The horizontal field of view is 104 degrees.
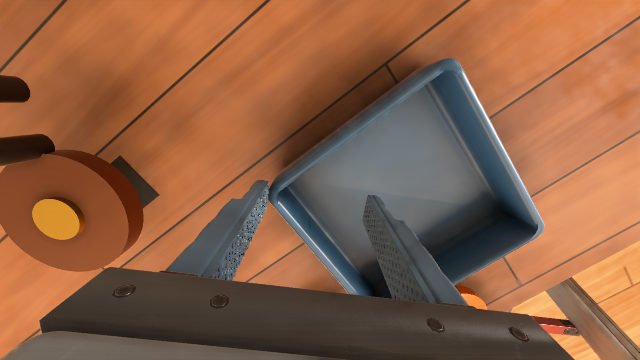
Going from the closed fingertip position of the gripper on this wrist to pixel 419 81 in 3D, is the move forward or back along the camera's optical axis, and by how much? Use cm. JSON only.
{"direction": "back", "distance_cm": 2.4}

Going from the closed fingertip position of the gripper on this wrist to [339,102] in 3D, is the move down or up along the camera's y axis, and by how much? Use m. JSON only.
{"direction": "up", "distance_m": 0.090}

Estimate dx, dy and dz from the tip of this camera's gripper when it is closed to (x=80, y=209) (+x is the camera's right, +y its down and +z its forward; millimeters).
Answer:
(-182, 5, -13)

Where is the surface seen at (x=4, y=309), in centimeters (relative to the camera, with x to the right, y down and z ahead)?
(-37.4, 15.4, 29.9)

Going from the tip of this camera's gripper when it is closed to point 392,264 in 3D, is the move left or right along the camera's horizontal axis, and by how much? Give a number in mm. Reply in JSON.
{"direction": "right", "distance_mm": 41}

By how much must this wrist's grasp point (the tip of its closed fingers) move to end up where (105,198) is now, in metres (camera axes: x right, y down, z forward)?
(-0.161, -0.003, -0.015)

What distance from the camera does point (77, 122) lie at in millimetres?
238

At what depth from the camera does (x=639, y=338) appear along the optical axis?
1.270m

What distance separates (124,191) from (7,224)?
3.72 inches

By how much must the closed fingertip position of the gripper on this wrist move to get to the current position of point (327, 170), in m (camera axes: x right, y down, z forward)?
(0.010, -0.027, 0.038)

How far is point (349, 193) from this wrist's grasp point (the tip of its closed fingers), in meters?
0.056

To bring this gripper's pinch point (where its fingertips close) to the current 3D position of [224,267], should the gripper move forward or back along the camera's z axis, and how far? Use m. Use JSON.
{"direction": "back", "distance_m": 0.104}

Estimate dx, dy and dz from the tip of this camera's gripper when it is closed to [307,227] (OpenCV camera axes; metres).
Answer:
(-0.009, 0.026, 0.023)

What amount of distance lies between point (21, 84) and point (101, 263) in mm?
142

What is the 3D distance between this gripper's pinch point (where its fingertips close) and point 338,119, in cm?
8.4

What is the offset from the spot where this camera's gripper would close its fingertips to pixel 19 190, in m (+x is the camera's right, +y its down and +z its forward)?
(-0.224, -0.010, -0.018)

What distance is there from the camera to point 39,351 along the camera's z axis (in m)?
0.047

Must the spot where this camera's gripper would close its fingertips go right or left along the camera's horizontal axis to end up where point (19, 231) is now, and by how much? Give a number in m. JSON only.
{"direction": "left", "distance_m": 0.235}

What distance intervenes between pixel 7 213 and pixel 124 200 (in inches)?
3.54

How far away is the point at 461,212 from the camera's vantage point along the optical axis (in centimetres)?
26.0
